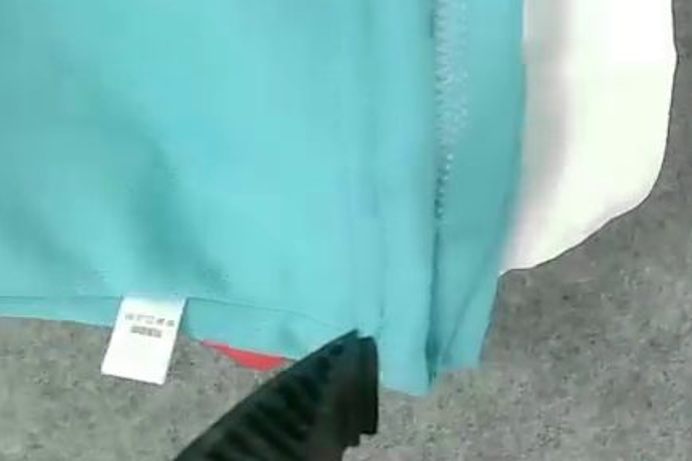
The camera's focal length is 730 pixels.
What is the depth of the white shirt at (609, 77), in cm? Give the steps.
Physical span ≈ 3.2 cm
Edges: (526, 72), (671, 82)
Span in the image = √((671 − 526)² + (82 − 72)²) = 145 px
Depth = focal length × physical span ÷ span in the image = 730 × 3.2 ÷ 145 = 16.1 cm
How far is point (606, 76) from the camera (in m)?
0.157
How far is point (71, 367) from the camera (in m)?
0.228
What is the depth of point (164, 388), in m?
0.232
